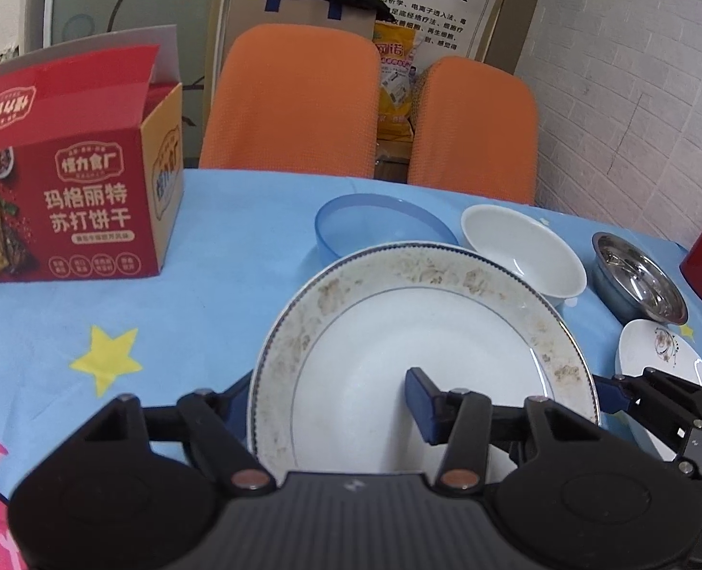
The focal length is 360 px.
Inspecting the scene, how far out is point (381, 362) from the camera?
163mm

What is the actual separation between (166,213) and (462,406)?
0.759 feet

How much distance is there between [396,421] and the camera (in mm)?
148

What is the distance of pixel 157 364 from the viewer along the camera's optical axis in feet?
0.572

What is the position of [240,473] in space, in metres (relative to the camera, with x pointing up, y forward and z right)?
(-0.037, 0.061, -0.022)

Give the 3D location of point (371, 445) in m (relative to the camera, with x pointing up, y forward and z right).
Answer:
(-0.067, 0.139, 0.008)

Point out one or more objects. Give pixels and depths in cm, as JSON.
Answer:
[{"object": "blue bowl", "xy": [374, 218], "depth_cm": 27.5}, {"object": "red cracker box", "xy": [58, 209], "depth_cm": 16.2}, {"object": "white bowl", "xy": [524, 252], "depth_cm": 29.4}, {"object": "gold-patterned white plate", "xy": [422, 333], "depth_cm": 17.6}, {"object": "steel bowl", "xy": [639, 276], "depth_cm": 31.1}]

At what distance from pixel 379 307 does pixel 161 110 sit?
186 millimetres

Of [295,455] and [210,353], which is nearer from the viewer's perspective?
[295,455]

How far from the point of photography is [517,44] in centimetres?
99.0

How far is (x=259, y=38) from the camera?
59.7 cm

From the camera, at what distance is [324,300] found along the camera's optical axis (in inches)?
6.38

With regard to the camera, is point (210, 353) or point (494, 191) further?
point (494, 191)

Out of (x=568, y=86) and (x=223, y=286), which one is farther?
(x=568, y=86)

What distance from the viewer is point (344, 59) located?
24.88 inches

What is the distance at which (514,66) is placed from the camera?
1057 millimetres

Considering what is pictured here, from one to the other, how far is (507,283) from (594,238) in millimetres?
217

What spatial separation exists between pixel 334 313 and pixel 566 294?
182 mm
